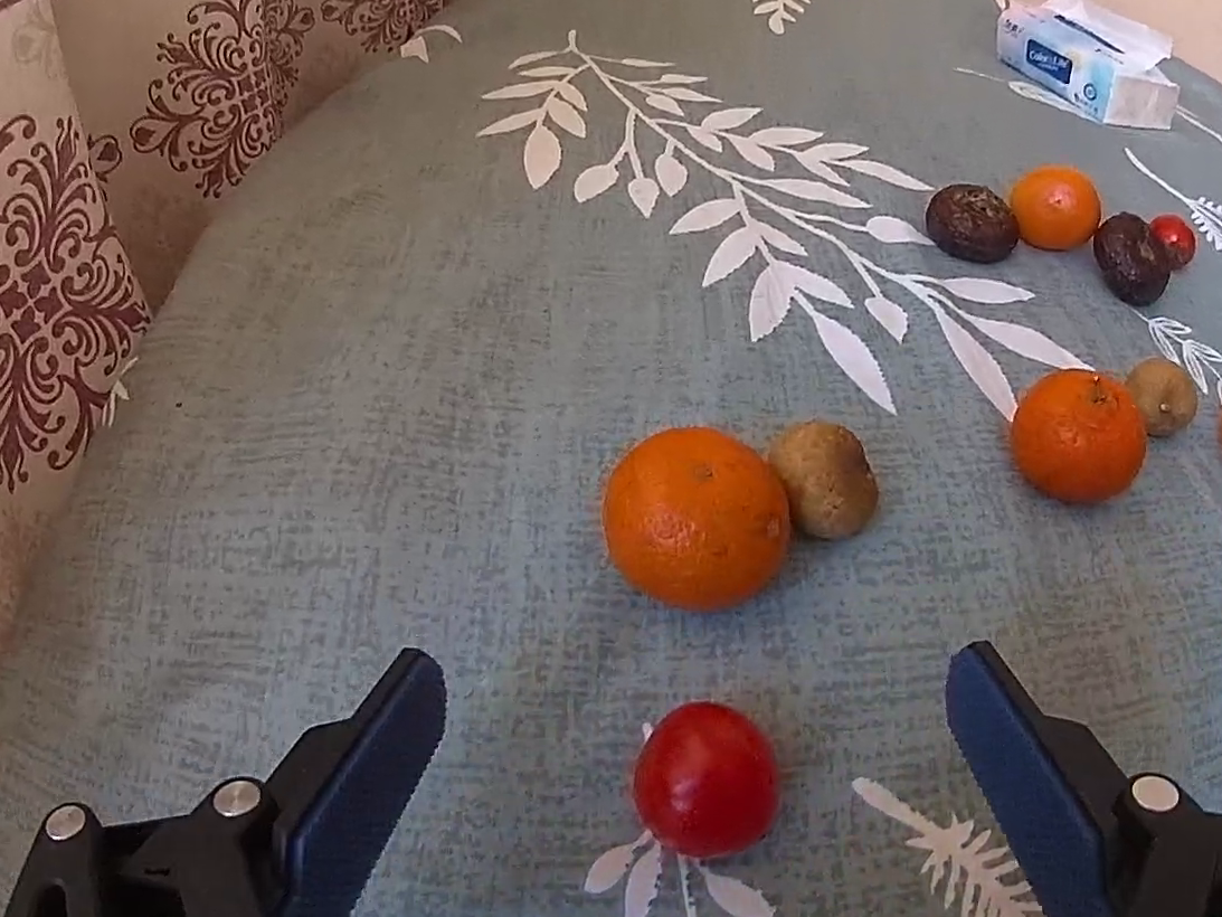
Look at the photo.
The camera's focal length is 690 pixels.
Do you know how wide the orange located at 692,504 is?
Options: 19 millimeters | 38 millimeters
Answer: 38 millimeters
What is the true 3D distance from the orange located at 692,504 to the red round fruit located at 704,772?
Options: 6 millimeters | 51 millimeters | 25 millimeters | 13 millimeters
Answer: 51 millimeters
